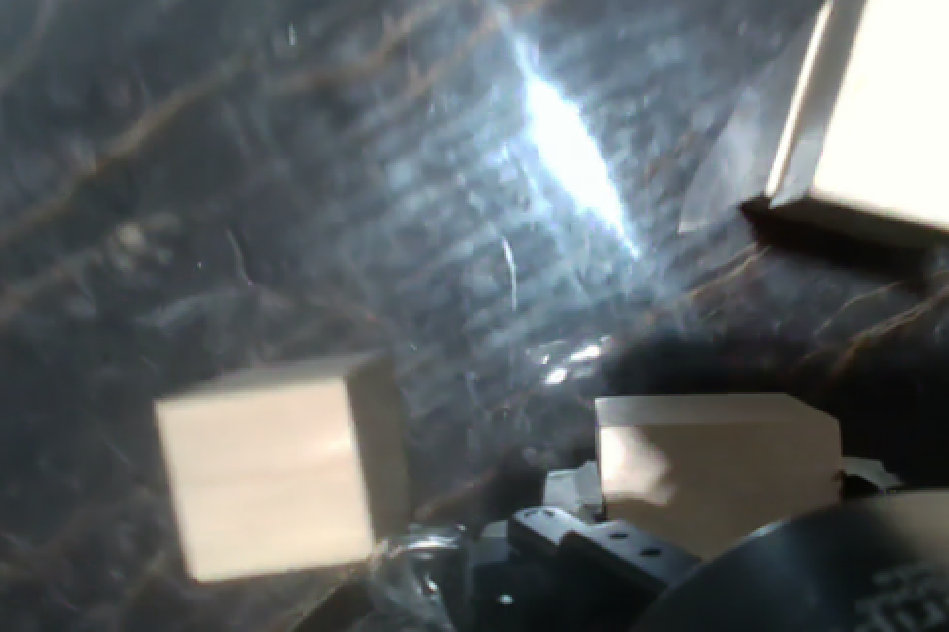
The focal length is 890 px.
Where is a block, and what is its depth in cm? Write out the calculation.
Location: (278, 436)
Endpoints: (171, 485), (405, 453)
Size in pixels = √((405 - 171)² + (485 - 453)²) = 236 px
Physical size ≈ 6.6 cm
Distance = focal length · physical size / size in pixels = 890 · 6.6 / 236 = 24.9 cm
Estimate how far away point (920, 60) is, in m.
0.172
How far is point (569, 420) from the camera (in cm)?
27.7
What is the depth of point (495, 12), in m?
0.271
